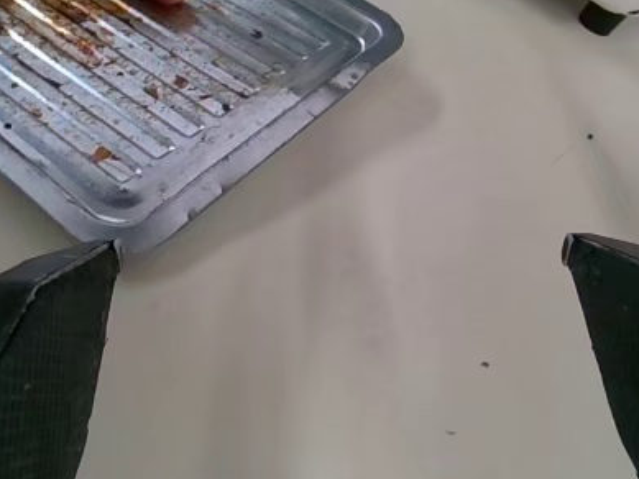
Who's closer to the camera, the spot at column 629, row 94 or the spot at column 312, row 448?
The spot at column 312, row 448 is the nearer one.
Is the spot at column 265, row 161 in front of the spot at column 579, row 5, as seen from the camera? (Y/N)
Y
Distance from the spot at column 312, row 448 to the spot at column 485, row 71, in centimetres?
It comes to 19.8 cm.
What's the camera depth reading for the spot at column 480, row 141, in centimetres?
Its depth is about 25.3 cm.
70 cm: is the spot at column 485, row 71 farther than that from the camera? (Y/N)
N
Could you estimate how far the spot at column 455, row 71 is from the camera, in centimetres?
Maybe 28.3 cm.
